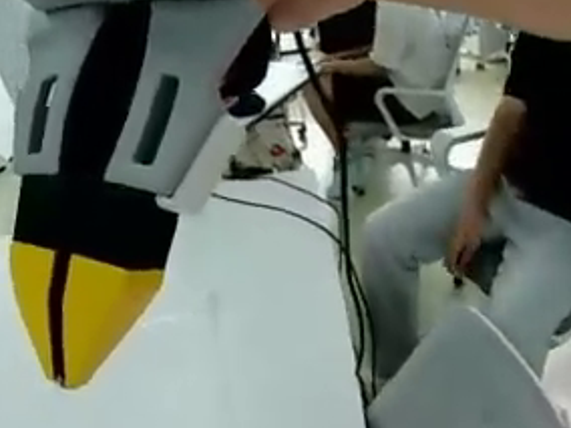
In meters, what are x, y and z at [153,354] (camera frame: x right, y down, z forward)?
(-0.163, 0.171, 0.487)

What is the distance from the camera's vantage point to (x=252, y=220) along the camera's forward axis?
0.694m

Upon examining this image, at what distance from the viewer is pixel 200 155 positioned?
11.2 centimetres

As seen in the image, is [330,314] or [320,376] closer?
[320,376]

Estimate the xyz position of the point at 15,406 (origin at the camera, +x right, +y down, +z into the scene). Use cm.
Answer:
(-36.0, 24.1, 43.8)

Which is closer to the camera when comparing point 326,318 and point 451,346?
point 451,346

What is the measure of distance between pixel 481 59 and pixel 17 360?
4.314m

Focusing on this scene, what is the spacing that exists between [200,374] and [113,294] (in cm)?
38.2

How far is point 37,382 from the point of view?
469 mm

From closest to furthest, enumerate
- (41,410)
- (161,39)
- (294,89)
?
(161,39)
(41,410)
(294,89)

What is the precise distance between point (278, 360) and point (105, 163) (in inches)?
15.27

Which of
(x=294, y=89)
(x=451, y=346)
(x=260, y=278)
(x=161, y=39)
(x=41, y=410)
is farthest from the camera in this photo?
(x=294, y=89)

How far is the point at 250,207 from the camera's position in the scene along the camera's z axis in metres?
0.724

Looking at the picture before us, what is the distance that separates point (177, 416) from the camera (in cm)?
41.0

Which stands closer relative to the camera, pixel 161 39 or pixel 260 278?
pixel 161 39

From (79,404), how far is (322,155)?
2.010 metres

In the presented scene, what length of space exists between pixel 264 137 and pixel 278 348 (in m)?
1.675

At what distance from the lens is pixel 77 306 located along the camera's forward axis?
11.3cm

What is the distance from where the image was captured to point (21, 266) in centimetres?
11.7

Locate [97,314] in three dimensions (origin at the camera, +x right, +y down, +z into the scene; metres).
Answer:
(-0.054, 0.027, 0.112)

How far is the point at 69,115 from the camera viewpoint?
4.63 inches

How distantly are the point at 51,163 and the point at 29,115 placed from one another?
2.1 centimetres

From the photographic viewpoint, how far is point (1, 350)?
52.6 centimetres
